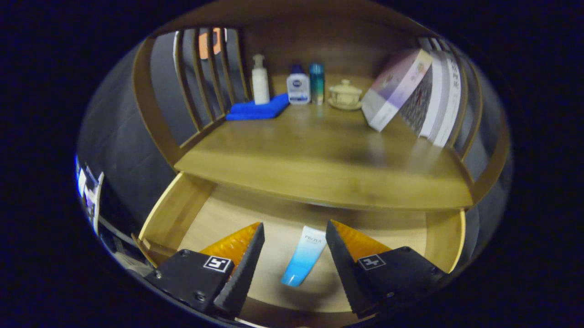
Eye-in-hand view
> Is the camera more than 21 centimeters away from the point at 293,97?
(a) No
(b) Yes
b
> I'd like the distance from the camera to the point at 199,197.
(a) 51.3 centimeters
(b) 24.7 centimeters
b
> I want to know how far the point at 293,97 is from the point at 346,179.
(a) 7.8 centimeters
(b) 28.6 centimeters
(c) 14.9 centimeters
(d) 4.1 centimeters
b
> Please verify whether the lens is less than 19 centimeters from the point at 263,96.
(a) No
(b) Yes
a
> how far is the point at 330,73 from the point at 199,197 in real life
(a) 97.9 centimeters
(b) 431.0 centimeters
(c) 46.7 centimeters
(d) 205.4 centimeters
c
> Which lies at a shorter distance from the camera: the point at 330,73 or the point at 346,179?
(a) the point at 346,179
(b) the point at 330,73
a
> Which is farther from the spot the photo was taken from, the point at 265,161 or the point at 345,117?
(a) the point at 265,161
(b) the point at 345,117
b
